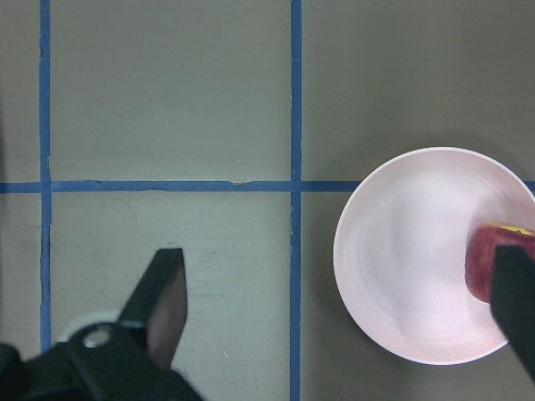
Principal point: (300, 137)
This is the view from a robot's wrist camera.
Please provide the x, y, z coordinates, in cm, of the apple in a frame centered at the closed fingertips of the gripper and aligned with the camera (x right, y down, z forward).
(14.9, 4.3, 26.9)
